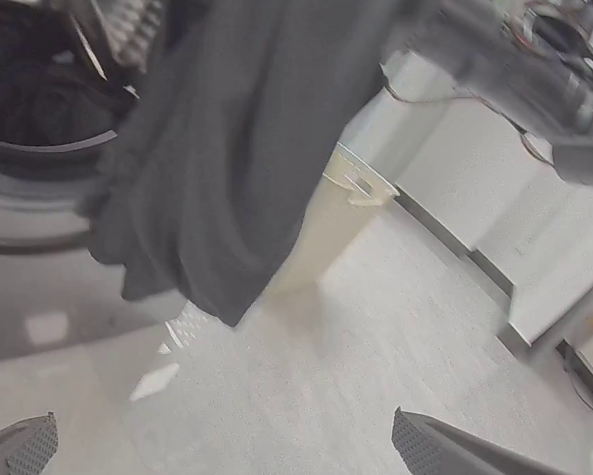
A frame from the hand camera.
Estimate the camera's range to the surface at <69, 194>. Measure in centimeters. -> 30 cm, roughly.
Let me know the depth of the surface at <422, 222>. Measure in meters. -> It's roughly 2.51 m from the lens.
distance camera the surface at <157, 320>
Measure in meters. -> It's about 0.58 m away.
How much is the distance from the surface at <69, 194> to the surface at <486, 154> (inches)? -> They're about 96 in apart.
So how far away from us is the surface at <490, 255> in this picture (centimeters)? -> About 246 cm.
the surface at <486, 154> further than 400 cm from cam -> no
